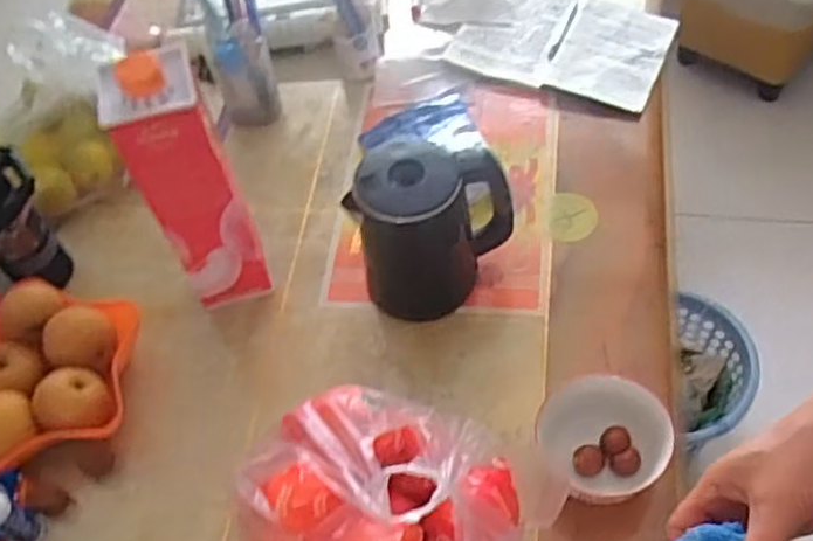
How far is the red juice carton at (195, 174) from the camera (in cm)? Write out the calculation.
Edge pixels: (129, 51), (229, 303)
Real span ≈ 28.4 cm
Apparent span = √((229 − 129)² + (303 − 51)²) = 271 px
Focal length ≈ 810 px
Depth = focal length × real span ÷ apparent span = 810 × 28.4 ÷ 271 = 84.9 cm
